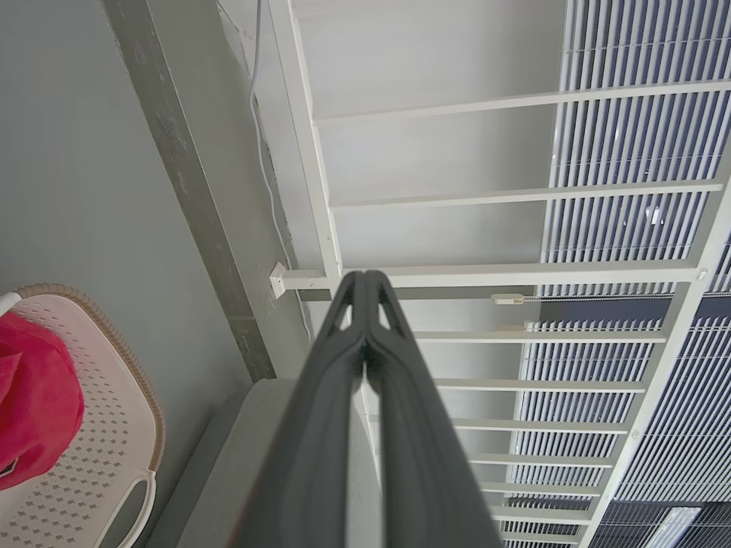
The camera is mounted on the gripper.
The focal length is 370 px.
Measured from the camera, the laundry basket near column 114, row 425 is 45cm away.
Measured point to point, pixel column 703, row 245 and pixel column 715, row 524 are 141cm apart.
The real-world distance between the laundry basket near column 114, row 425 and pixel column 422, row 261 is approximately 90cm.
Relative to the camera, pixel column 244, row 342 sits at a depth of 91cm.
Pixel column 422, row 261 has a depth from the camera of 117cm.
As far as I can tell, pixel column 521, row 462 is 122cm from the camera.
Pixel column 715, row 524 is at a depth of 145cm.
As far as I can tell, pixel column 703, row 245 is 78cm from the camera.
